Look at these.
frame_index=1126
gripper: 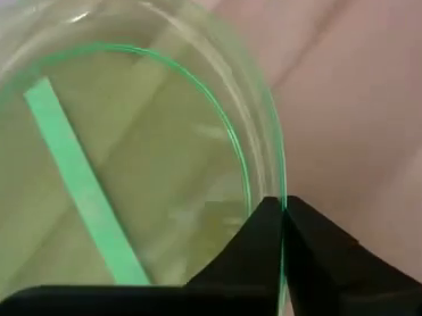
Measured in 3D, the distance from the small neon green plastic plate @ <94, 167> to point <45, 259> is 1.6in.
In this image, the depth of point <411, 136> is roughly 4.4in.
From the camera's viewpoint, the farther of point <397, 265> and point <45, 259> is point <45, 259>.
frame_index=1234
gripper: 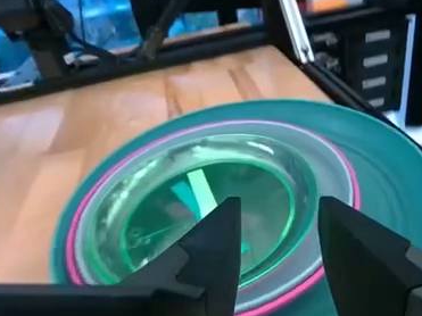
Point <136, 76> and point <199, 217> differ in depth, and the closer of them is point <199, 217>.
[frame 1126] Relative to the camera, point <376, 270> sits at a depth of 2.4in.
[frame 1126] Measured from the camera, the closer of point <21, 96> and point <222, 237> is point <222, 237>.
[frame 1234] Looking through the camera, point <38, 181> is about 15.3in away.
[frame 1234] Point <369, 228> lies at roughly 3.1in from the camera.
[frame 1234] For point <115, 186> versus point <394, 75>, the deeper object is point <394, 75>.
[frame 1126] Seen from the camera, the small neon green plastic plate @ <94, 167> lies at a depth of 5.7in.
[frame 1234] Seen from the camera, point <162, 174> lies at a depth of 11.8in.
